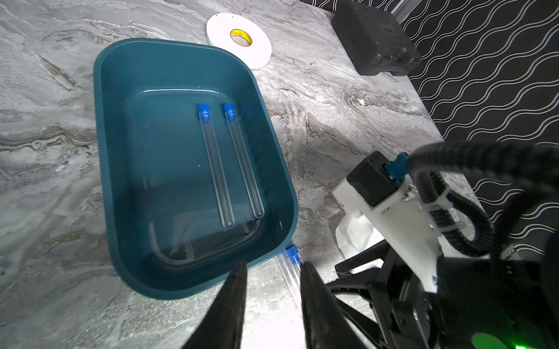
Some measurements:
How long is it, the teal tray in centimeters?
24.5cm

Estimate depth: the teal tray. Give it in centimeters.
16.3cm

